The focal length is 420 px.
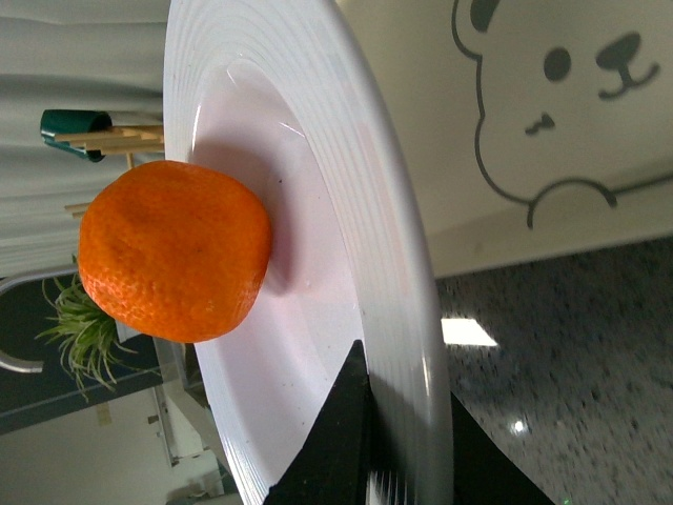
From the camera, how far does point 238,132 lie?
164 millimetres

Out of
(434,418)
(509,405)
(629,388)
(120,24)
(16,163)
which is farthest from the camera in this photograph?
(16,163)

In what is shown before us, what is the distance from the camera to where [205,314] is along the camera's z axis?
15.0 centimetres

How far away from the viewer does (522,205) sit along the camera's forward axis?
152 mm

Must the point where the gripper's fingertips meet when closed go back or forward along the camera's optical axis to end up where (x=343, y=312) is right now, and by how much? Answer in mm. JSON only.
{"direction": "forward", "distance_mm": 51}

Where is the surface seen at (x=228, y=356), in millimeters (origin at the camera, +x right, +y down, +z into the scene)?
(-56, 51, 217)

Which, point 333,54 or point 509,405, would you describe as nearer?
point 333,54

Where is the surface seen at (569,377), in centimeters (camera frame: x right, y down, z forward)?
(8.6, 4.4, 15.4)

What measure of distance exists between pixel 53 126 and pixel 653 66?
2.166ft

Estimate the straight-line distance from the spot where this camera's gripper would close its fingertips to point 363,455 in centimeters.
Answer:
3.5

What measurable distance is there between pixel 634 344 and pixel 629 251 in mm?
30

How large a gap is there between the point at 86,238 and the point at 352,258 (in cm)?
11.3

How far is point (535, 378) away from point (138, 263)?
0.511ft

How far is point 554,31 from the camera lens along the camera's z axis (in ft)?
0.422

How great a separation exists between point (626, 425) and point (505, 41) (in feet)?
0.450

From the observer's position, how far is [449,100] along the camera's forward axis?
0.556 feet

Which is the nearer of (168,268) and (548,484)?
(168,268)

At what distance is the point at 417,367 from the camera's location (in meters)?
0.065

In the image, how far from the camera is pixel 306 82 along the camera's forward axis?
0.078 meters

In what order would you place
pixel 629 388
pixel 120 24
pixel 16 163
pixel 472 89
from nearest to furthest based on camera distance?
1. pixel 629 388
2. pixel 472 89
3. pixel 120 24
4. pixel 16 163

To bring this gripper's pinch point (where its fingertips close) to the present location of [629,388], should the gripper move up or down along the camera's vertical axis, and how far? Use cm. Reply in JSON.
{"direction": "down", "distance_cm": 2.1}

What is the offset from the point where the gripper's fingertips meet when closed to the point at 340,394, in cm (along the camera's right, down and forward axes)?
(-0.7, 0.3, -2.1)

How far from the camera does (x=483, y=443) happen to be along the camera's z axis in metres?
0.067

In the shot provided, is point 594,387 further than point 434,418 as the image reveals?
Yes

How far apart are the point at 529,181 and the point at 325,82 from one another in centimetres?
10.2

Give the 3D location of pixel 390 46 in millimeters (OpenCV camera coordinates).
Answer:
(24, -96, 190)

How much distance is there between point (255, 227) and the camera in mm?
160
